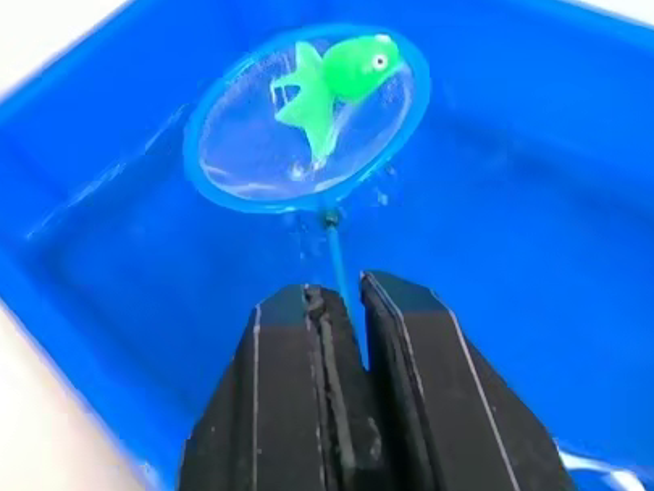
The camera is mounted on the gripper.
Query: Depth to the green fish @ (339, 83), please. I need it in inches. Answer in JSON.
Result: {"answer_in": 7.3}
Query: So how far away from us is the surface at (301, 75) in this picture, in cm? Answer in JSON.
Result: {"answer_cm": 18.3}
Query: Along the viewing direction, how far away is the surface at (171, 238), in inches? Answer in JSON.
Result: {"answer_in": 10.2}
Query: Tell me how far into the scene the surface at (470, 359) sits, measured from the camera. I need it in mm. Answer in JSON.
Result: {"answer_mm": 68}
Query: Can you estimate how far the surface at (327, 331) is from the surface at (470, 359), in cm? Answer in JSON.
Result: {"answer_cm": 1.7}
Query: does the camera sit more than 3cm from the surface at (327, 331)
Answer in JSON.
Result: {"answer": true}
